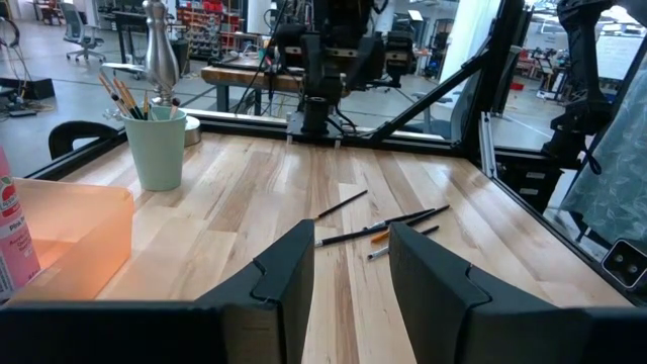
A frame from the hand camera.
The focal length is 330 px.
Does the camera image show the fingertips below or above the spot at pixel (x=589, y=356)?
above

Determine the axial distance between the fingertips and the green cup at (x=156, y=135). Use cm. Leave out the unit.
33.4

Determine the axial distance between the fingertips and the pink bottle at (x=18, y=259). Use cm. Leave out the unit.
12.7

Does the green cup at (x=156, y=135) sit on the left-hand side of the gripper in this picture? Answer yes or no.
yes

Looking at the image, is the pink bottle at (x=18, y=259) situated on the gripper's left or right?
left

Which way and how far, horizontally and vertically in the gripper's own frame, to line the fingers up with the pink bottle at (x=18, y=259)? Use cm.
25.6 to the left and 8.8 down

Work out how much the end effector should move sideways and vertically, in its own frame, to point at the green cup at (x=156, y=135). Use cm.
23.7 to the left and 3.0 down

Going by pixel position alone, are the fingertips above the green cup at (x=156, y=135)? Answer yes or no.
no

